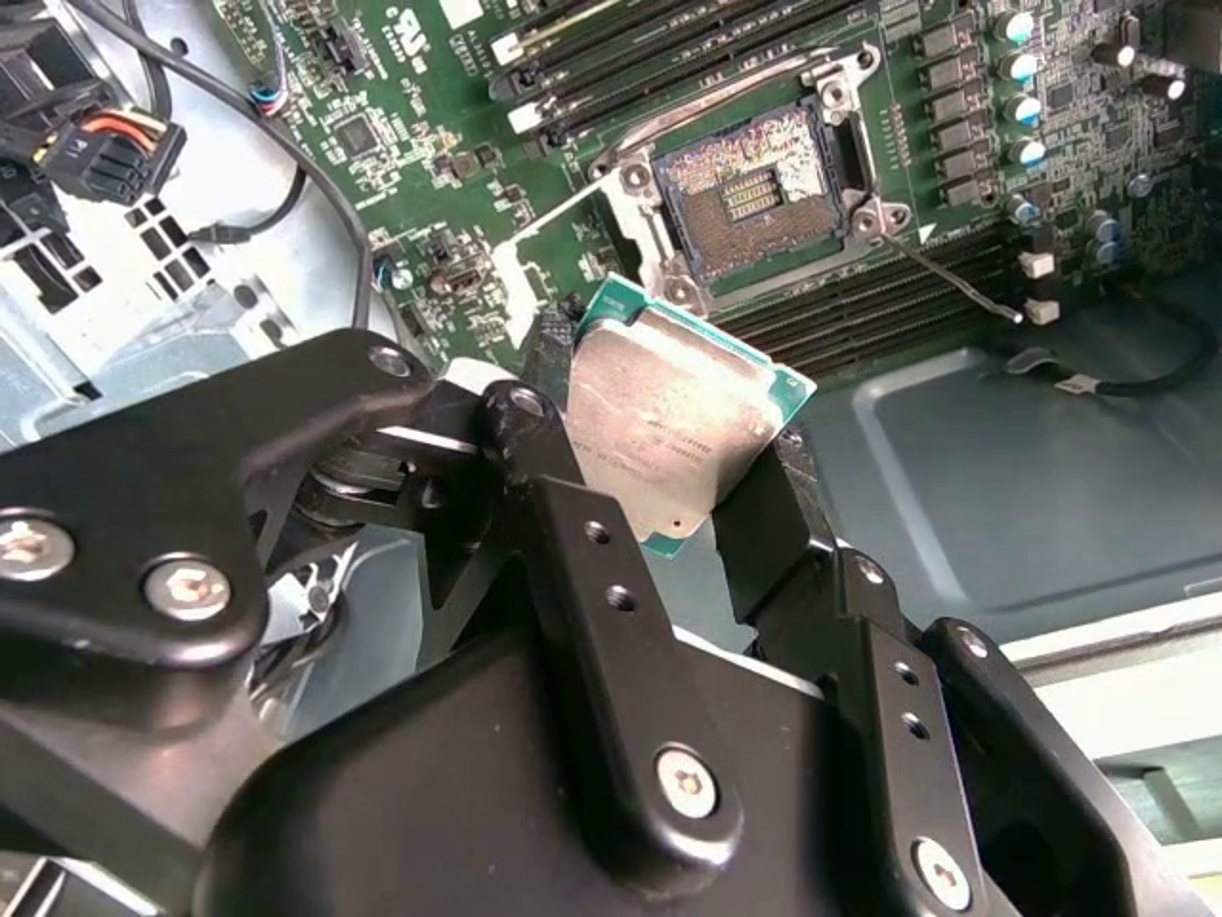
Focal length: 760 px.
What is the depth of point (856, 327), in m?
0.299
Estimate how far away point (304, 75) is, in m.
0.252
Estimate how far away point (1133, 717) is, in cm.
19.6
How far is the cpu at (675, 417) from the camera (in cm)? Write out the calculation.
Physical size ≈ 4.2 cm
Endpoints: (577, 333), (743, 475)
Apparent size = sqrt((743 - 577)^2 + (475 - 333)^2) = 218 px
Distance = focal length * physical size / apparent size = 760 * 4.2 / 218 = 14.6 cm
